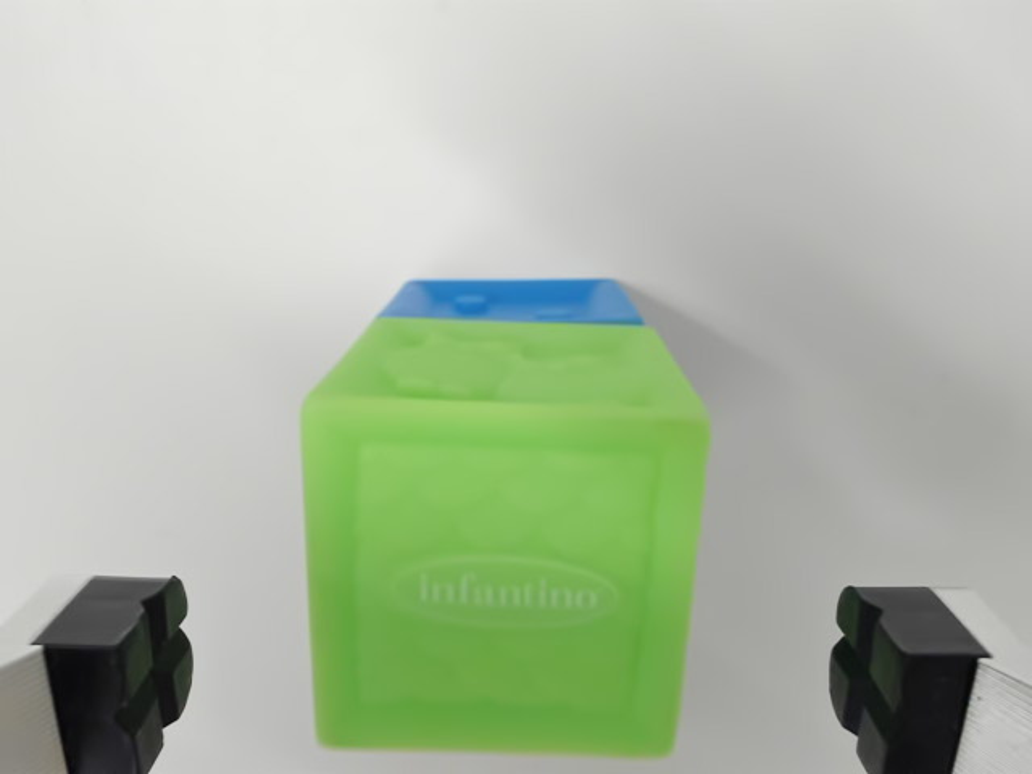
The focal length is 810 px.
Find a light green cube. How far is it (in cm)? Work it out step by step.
Location: (507, 471)
Endpoints: (308, 530), (695, 542)
Apparent span = sqrt((695 - 308)**2 + (542 - 530)**2) = 387 px
Real span ~ 5.2 cm
Depth = focal length * real span / apparent span = 810 * 5.2 / 387 = 10.9 cm
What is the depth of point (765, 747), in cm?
25.0
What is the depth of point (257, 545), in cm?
23.1
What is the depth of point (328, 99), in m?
0.198
